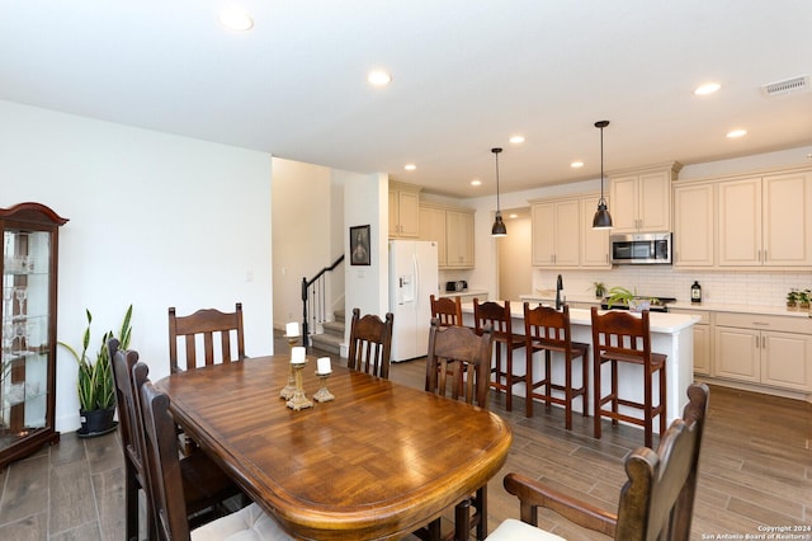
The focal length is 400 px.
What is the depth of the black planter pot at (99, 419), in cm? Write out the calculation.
Endpoints: (77, 429), (117, 424)
Physical span ≈ 31.5 cm
Apparent span = sqrt((117 - 77)^2 + (429 - 424)^2) = 40 px
Distance = focal length * physical span / apparent span = 400 * 31.5 / 40 = 315.0 cm
